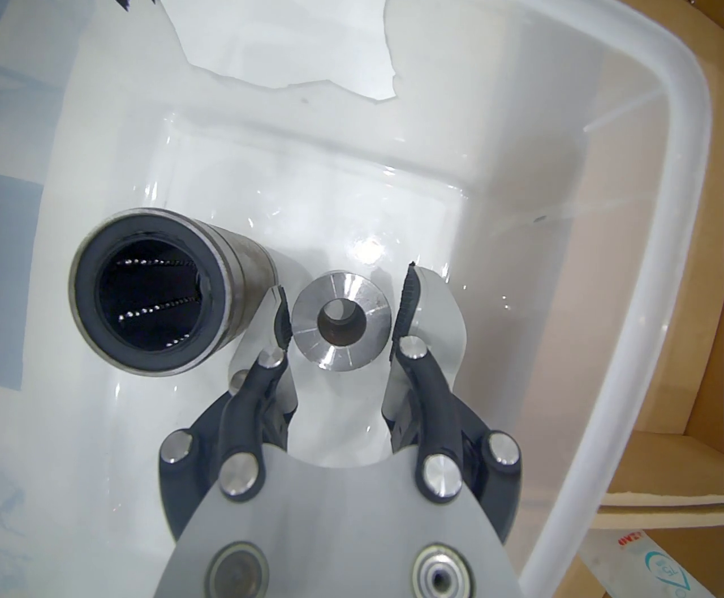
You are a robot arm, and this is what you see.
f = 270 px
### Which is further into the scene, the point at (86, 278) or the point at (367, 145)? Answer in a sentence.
My answer is the point at (367, 145).

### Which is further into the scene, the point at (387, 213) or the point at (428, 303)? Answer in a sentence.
My answer is the point at (387, 213).

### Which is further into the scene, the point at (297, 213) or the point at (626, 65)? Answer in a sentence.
My answer is the point at (297, 213).

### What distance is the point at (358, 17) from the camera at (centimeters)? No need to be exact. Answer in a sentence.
I'd estimate 14 centimeters.

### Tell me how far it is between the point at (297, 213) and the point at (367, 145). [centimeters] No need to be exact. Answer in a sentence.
That's roughly 5 centimeters.

